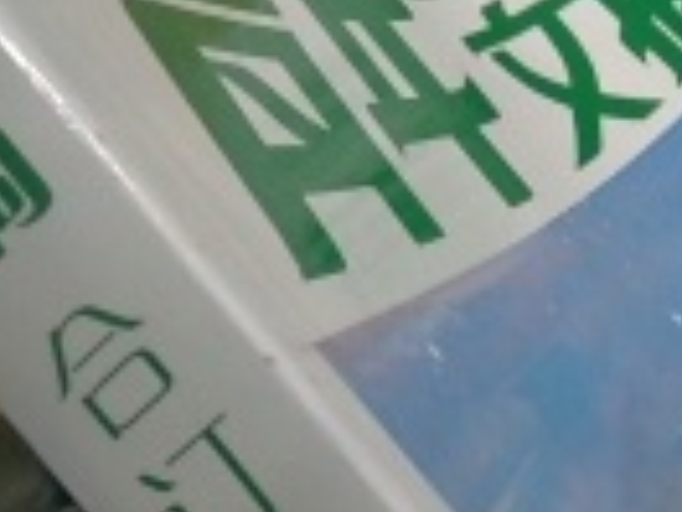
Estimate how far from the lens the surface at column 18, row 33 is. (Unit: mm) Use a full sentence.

The distance from the camera to the surface at column 18, row 33 is 68 mm.

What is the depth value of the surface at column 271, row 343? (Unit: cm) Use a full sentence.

The distance between the lens and the surface at column 271, row 343 is 6.5 cm.

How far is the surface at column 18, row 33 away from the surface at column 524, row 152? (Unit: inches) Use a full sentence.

The distance of the surface at column 18, row 33 from the surface at column 524, row 152 is about 3.1 in.

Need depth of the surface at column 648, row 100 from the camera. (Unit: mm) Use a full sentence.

Looking through the camera, the surface at column 648, row 100 is about 161 mm away.

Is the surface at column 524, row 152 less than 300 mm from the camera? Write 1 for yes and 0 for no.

1

